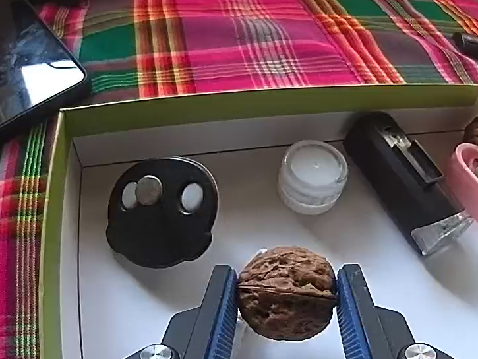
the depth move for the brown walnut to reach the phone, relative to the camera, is farther
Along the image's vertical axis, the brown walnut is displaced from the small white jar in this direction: down.
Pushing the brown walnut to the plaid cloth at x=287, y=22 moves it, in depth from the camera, farther
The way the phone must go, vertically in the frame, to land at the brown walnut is down.
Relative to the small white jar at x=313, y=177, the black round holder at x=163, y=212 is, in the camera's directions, 2 inches to the left, 0 inches down and 1 inch back.
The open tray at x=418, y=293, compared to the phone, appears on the right side in the image.
